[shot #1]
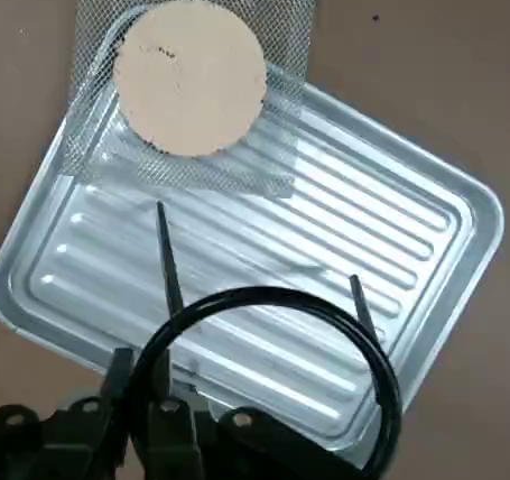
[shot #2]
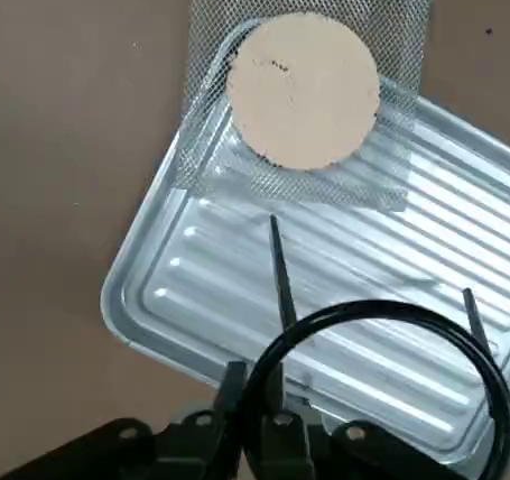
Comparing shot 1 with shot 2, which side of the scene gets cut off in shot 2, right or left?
right

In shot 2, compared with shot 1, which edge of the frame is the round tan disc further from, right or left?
left

